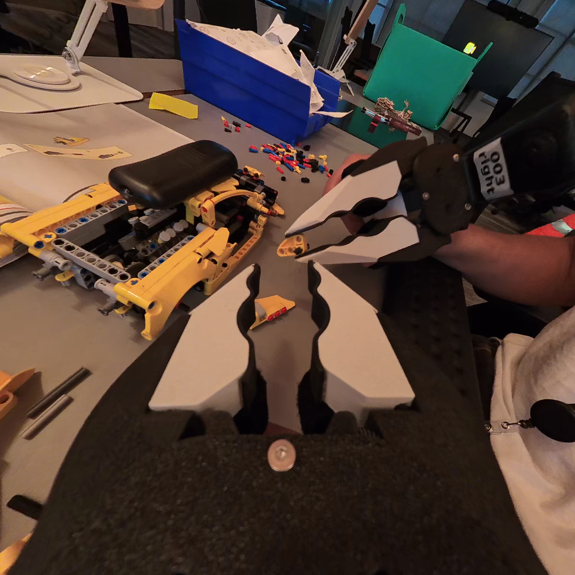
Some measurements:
[request] Estimate how far from the lens pixel (195, 277) is. Give it in centimeters. No need to be exact. Digits only.
[reply] 17
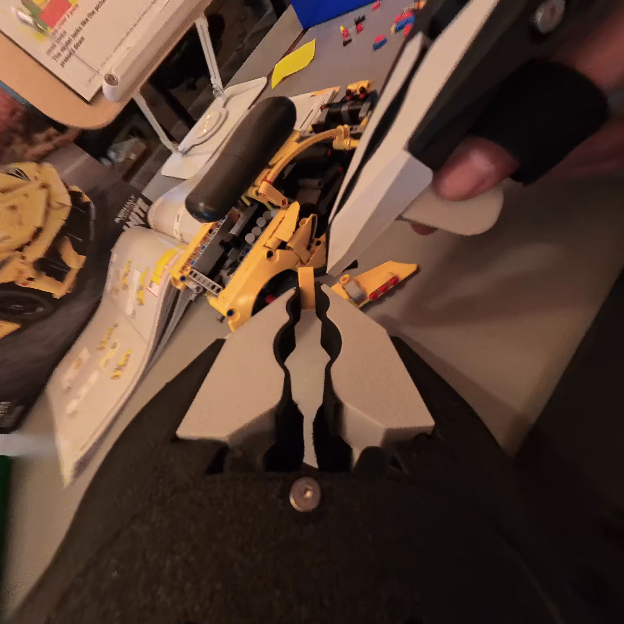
[request] Estimate how far from the lens pixel (173, 70) is. Give it in centimeters. No need to be exact. Digits only.
[reply] 184
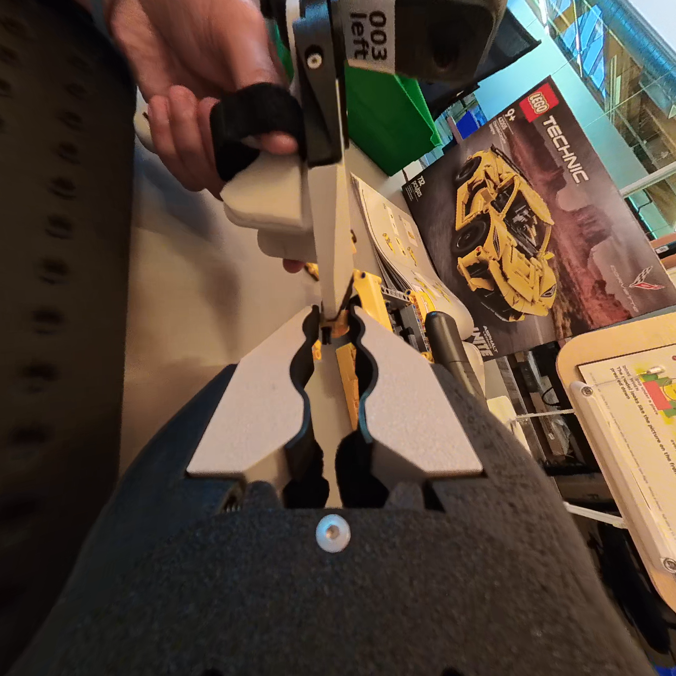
[request] Estimate how far from the lens pixel (659, 284) is. Give it in centimeters. No need to be exact. Digits only.
[reply] 37
